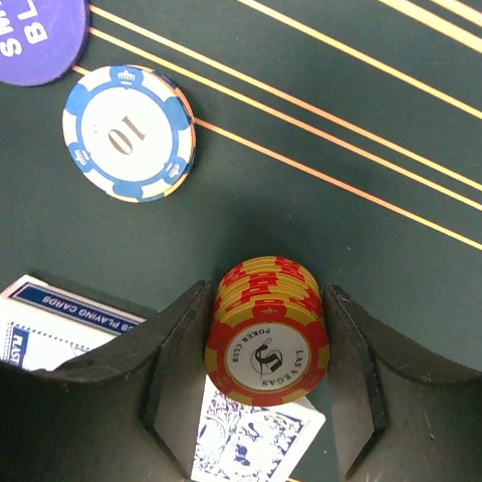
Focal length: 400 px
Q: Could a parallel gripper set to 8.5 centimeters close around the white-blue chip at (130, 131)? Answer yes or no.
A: yes
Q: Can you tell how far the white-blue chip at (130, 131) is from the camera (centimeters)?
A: 12.0 centimeters
